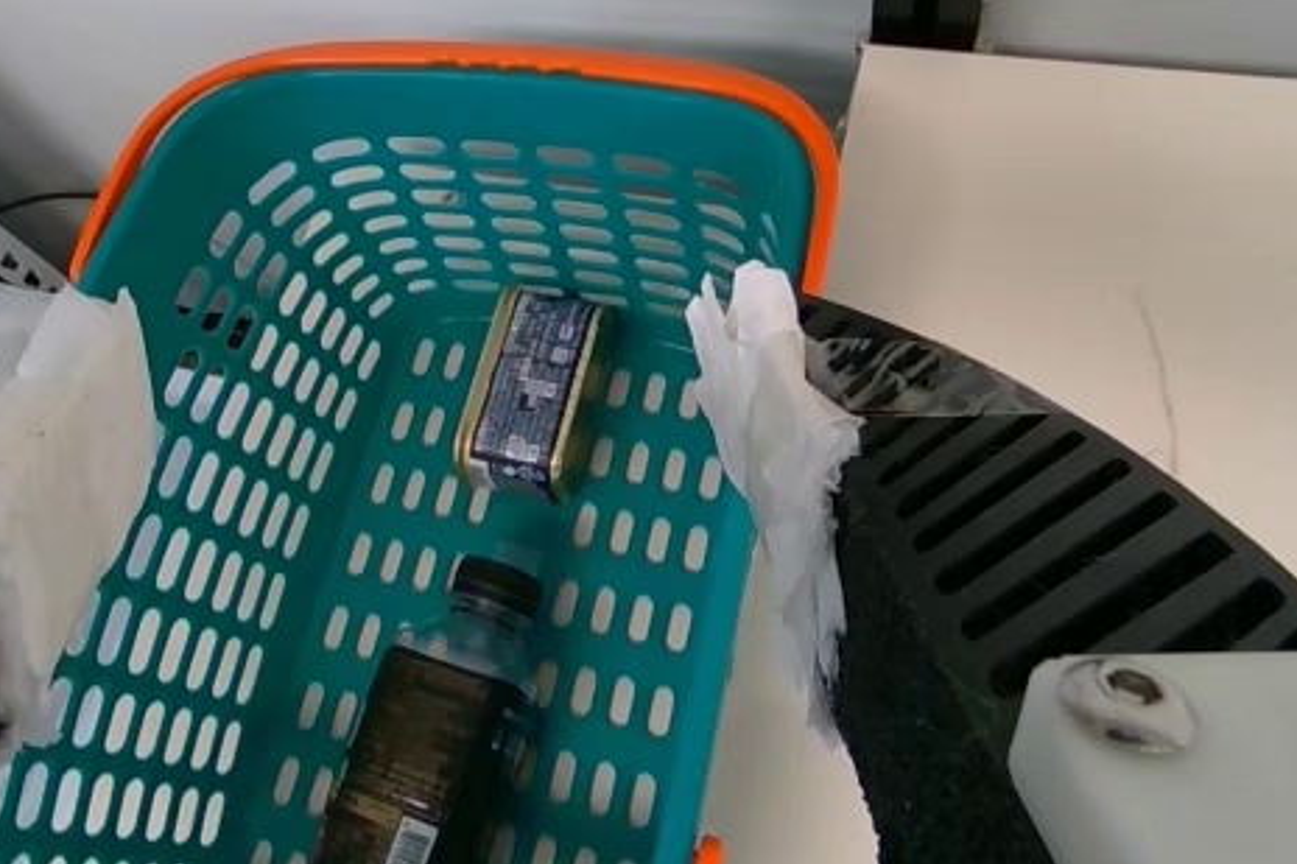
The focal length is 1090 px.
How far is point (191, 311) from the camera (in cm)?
45.4
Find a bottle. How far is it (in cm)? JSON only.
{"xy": [448, 706], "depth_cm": 44.1}
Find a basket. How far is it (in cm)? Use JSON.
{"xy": [320, 216], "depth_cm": 51.2}
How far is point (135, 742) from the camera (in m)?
0.45
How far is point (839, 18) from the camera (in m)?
0.51
